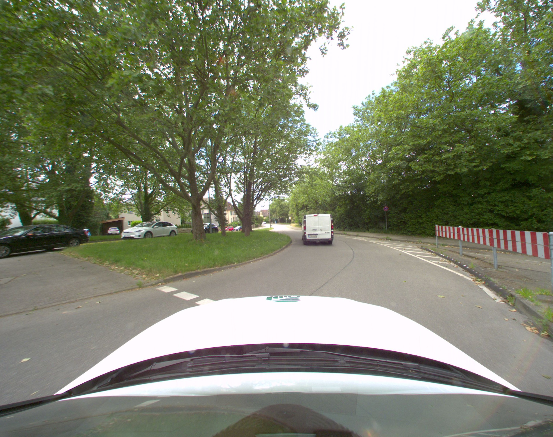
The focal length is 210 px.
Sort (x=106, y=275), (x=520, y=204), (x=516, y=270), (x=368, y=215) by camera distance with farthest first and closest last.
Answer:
1. (x=368, y=215)
2. (x=520, y=204)
3. (x=516, y=270)
4. (x=106, y=275)

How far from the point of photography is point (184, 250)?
28.8 ft

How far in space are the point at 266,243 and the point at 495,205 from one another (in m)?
13.1

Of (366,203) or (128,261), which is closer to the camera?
(128,261)

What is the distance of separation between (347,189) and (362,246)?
1267 centimetres

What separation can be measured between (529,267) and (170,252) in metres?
11.9

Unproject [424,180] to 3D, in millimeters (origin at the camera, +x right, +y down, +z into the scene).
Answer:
(10086, -2544, 14519)

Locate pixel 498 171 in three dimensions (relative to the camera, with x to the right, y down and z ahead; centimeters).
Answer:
(1187, -246, 1126)

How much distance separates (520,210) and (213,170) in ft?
54.3

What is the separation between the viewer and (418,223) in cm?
1572

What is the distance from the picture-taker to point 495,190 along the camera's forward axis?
11415 millimetres

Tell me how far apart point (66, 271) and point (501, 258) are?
1463 centimetres

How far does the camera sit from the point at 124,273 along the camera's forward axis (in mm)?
5653

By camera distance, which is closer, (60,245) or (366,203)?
(60,245)

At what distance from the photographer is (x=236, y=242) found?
12746 millimetres

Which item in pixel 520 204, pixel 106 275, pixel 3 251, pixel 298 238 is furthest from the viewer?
pixel 298 238

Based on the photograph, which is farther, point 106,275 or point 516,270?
point 516,270

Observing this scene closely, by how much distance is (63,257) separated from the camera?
8103 millimetres

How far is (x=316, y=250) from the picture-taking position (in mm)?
10327

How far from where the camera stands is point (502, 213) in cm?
1125

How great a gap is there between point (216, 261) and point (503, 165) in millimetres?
14058

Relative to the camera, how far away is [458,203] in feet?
44.8

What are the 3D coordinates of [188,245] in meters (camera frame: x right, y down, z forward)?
(-4.85, 1.45, 10.87)
